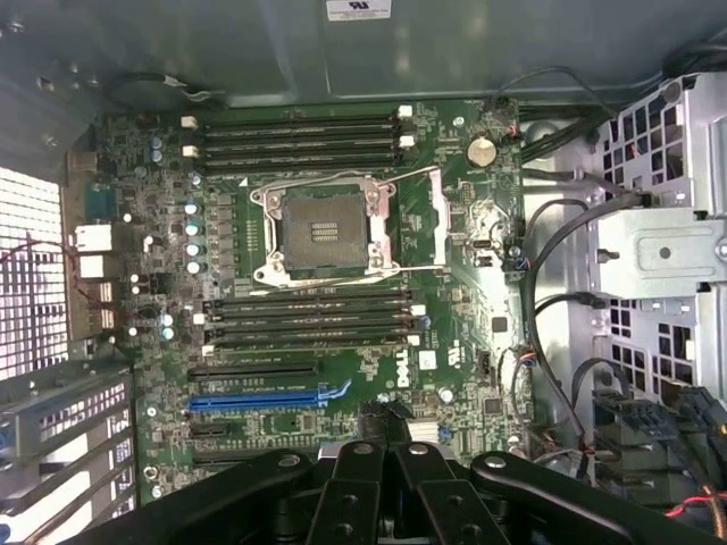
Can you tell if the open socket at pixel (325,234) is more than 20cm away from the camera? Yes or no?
Yes
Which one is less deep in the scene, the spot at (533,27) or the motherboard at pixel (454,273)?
The spot at (533,27)
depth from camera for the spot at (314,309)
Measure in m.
Around 0.315m
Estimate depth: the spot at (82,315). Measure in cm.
Around 29.0cm
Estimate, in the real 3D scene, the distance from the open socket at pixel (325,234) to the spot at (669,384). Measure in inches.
Around 9.3in
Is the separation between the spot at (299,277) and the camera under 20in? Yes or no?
Yes
